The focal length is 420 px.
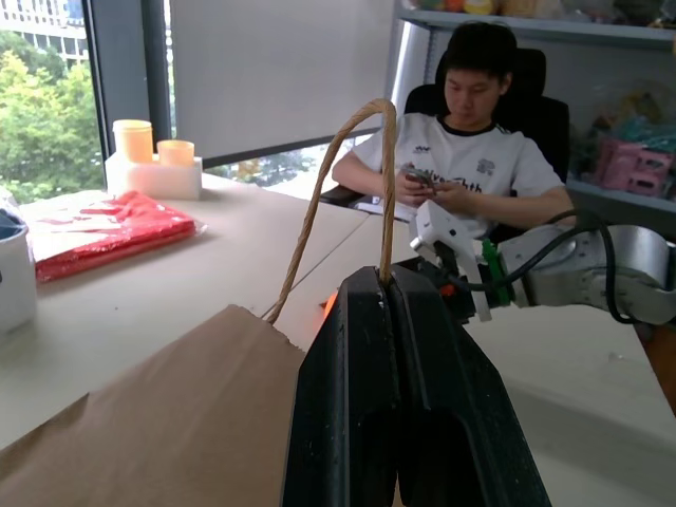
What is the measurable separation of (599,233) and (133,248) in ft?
1.642

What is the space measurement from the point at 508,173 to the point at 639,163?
23.45 inches

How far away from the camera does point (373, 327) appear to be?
6.9 cm

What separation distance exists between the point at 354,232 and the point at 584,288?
0.417 m

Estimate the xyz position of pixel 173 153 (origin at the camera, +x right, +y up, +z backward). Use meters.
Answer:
(-0.277, 0.172, -0.702)

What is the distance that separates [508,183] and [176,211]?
0.714 m

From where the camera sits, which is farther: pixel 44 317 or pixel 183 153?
pixel 183 153

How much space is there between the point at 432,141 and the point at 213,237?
0.586 meters

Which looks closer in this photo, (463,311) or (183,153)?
(463,311)

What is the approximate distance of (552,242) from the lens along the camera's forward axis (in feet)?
1.035

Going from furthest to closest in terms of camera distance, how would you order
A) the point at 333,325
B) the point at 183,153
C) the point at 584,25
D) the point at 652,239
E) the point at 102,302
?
the point at 584,25 > the point at 183,153 > the point at 102,302 > the point at 652,239 > the point at 333,325

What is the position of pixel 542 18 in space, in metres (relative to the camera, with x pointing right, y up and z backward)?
(0.534, 0.621, -1.079)

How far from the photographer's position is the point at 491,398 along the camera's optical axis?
61mm

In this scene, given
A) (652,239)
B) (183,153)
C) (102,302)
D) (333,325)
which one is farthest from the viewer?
(183,153)

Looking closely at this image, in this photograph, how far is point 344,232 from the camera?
0.689 meters

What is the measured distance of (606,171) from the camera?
125.8 cm

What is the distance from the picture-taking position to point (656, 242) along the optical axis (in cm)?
30.7

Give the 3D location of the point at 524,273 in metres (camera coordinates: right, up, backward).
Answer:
(0.144, -0.014, -0.322)

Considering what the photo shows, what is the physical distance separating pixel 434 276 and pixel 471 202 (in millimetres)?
628

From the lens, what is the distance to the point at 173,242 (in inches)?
22.66

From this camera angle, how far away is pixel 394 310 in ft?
0.249

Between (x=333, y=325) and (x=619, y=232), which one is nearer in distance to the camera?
(x=333, y=325)

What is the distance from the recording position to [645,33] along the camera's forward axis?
3.218 feet
